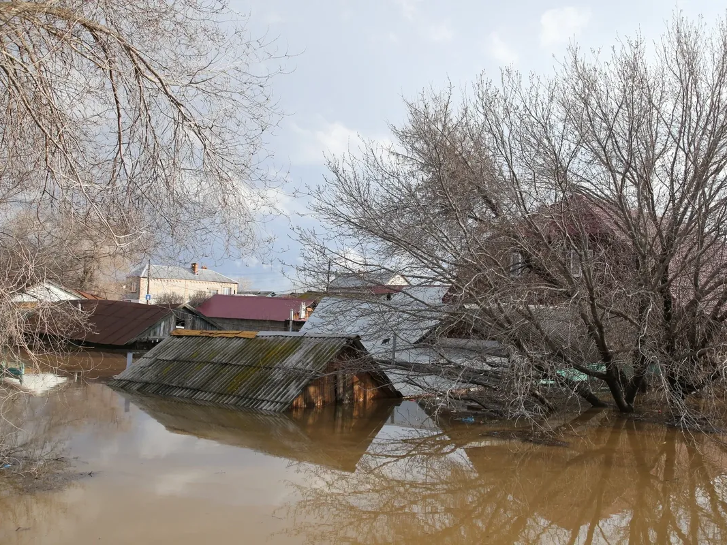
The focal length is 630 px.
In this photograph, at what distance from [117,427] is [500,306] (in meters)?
6.97

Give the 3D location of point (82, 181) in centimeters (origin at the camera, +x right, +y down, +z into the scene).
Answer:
(-259, -84, 583)

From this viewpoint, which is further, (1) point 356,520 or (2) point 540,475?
(2) point 540,475

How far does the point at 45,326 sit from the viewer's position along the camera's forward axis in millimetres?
6468

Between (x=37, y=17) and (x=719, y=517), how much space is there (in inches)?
343

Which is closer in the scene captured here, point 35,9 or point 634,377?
point 35,9

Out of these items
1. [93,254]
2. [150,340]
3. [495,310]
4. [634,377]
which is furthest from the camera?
[150,340]

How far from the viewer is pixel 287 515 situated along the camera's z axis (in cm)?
668

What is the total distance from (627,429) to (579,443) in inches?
77.3

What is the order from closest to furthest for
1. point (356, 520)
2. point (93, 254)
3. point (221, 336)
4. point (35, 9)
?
point (35, 9), point (356, 520), point (93, 254), point (221, 336)

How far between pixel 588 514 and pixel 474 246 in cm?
549

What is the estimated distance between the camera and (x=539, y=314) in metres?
12.0

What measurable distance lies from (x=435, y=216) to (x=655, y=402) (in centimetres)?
674

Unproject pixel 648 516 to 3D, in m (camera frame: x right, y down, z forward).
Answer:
(3.22, 2.75, 7.07)

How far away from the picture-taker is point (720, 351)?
458 inches

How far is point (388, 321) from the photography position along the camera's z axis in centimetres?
1354

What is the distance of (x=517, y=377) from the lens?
11.8 metres

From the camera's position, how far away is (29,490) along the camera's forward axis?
6.91 metres

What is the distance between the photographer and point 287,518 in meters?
6.60

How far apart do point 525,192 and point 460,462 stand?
19.3ft

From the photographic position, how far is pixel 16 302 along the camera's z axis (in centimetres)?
629

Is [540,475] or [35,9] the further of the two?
[540,475]

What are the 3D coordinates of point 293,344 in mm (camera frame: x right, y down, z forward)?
(-1680, 1724, 15110)
